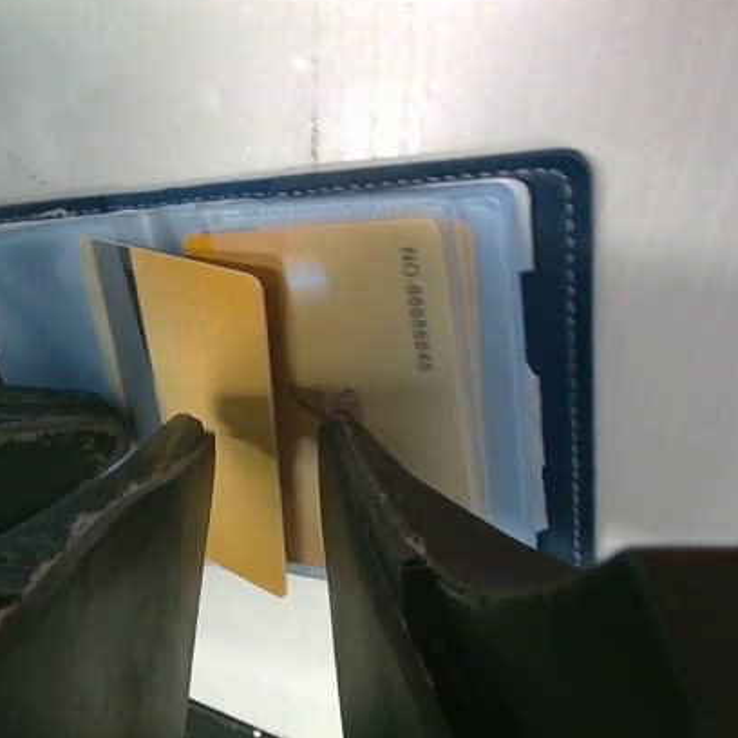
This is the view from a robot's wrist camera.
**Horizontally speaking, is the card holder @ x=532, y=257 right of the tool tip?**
Yes.

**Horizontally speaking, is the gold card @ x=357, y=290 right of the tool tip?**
Yes.

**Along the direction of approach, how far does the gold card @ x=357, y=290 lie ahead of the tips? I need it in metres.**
0.013 metres.

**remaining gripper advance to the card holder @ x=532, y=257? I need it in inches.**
0.4 inches.

